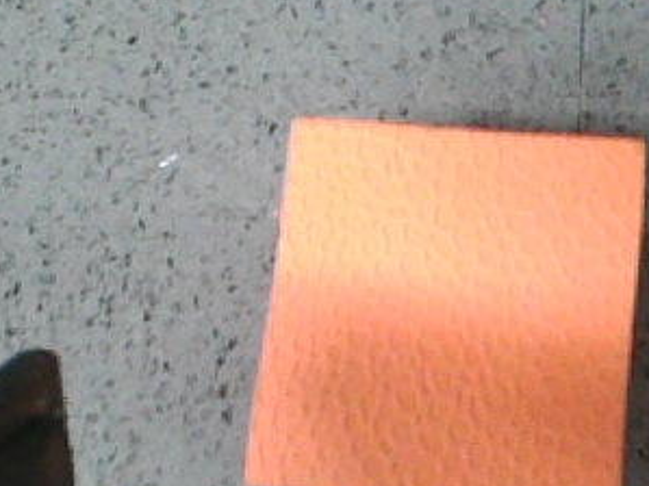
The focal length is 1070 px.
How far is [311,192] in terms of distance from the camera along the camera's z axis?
0.183 meters

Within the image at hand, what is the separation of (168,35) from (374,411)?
0.124m

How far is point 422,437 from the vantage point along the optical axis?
171mm

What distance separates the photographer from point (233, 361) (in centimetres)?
24.1

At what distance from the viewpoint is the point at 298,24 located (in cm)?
25.3

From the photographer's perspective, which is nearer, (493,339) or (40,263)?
(493,339)

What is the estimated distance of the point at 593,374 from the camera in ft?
0.549

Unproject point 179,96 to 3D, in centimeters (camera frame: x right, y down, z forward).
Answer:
(-3.5, -3.5, 25.6)

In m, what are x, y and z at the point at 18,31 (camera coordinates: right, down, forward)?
(-0.075, -0.052, 0.267)

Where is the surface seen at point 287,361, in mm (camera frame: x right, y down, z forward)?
(-6, 19, 178)

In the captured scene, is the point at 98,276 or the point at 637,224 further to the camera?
the point at 98,276

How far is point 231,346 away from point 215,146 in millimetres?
46

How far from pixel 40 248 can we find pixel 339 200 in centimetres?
10.0

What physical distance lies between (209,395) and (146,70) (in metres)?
0.079

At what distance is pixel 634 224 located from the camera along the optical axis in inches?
6.73

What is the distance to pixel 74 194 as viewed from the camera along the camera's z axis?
0.839 feet

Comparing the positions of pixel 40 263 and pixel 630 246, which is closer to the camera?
pixel 630 246

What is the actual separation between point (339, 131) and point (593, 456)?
6.7 centimetres

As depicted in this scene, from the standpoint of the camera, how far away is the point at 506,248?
6.86 inches

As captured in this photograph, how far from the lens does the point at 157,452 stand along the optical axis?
0.789 ft
